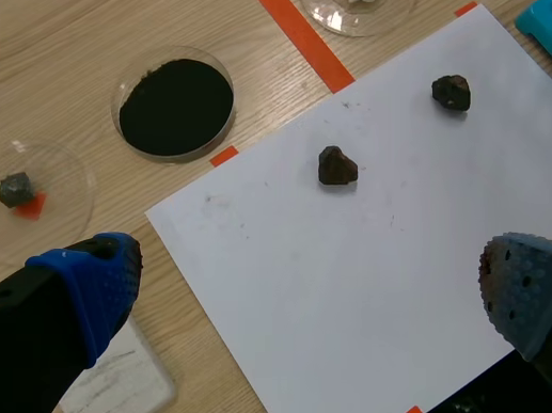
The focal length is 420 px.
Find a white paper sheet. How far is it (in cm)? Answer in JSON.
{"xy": [340, 294], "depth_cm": 27.1}
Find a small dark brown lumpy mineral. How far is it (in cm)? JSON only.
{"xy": [17, 192], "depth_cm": 27.6}
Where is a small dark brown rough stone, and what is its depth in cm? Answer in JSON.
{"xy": [337, 168], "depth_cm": 27.4}
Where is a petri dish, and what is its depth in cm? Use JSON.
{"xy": [10, 235], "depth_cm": 28.9}
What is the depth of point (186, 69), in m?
0.31
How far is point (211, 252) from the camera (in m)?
0.28
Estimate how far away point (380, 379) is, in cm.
25.8
